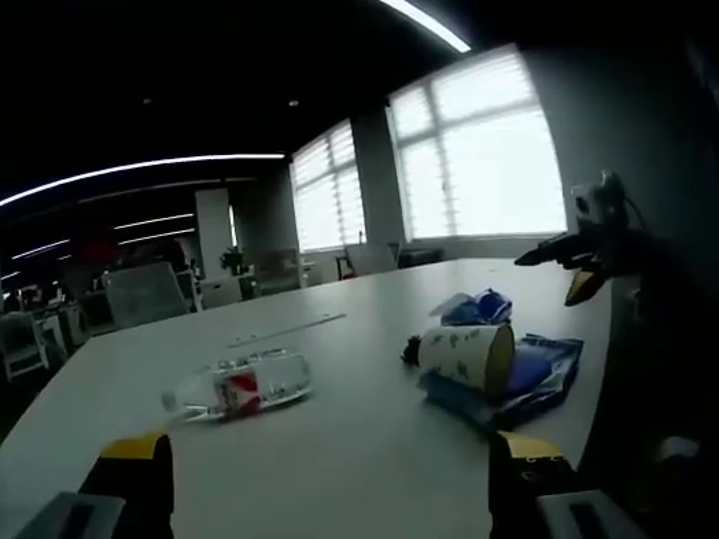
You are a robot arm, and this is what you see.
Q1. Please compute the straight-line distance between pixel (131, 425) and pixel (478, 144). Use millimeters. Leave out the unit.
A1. 2963

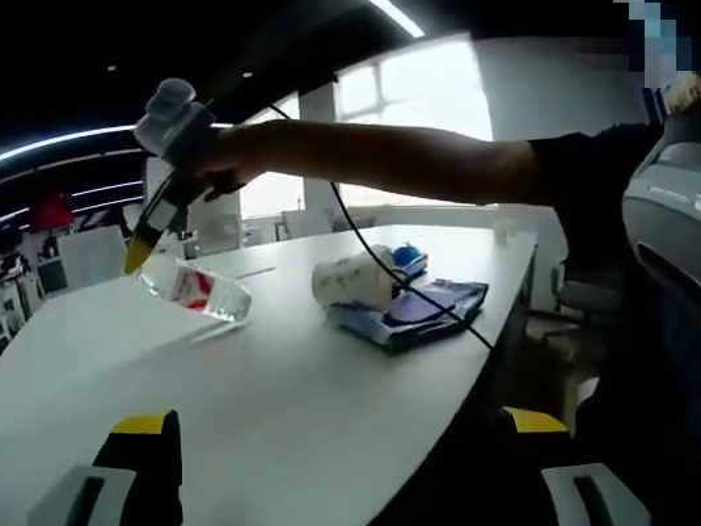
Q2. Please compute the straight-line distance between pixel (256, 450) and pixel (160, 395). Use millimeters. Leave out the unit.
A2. 123

